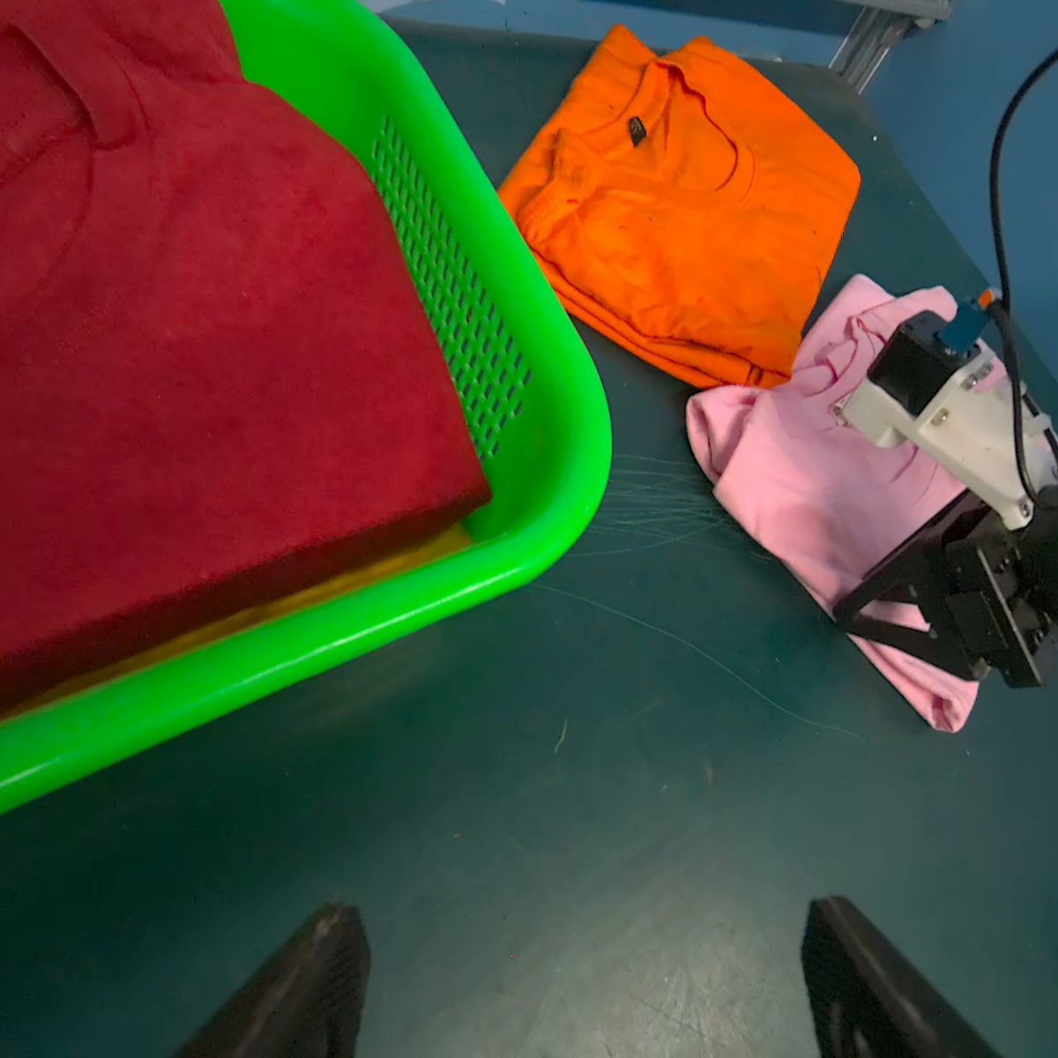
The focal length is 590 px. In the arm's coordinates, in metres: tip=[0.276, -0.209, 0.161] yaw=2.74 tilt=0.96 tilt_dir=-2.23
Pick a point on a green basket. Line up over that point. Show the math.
Green basket: pixel (320, 49)
Where the gripper would land: (455, 863)
Gap right in the image ≈ -0.093 m
Gap up in the image ≈ 0.279 m
Image right, in the arm's axes = (cos(yaw), sin(yaw)) = (cos(2.74), sin(2.74)) = (-0.920, 0.391)
Image up, in the arm's axes = (-sin(yaw), cos(yaw)) = (-0.391, -0.920)
Move = gap right * image right + gap up * image up = -0.093 * (-0.920, 0.391) + 0.279 * (-0.391, -0.920) = (-0.024, -0.293) m
Goal = tip + move = (0.276, -0.209) + (-0.024, -0.293) = (0.252, -0.502) m
Distance to move = sqrt((-0.024)^2 + (-0.293)^2) = 0.294 m
Lined up already (within 0.02 m)? 0.294 >= 0.02, so no
